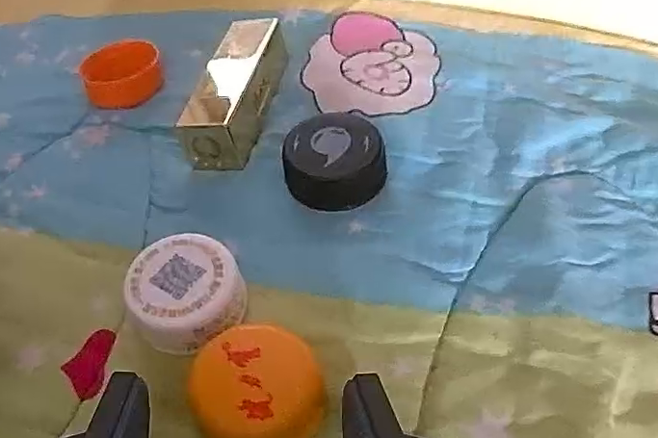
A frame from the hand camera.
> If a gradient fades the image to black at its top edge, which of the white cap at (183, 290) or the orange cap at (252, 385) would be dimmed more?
the white cap
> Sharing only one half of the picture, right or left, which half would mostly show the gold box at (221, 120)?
left
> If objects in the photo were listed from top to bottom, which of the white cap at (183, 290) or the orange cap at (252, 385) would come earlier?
the white cap
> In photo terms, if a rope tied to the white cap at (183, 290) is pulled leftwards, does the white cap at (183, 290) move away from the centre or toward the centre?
away from the centre
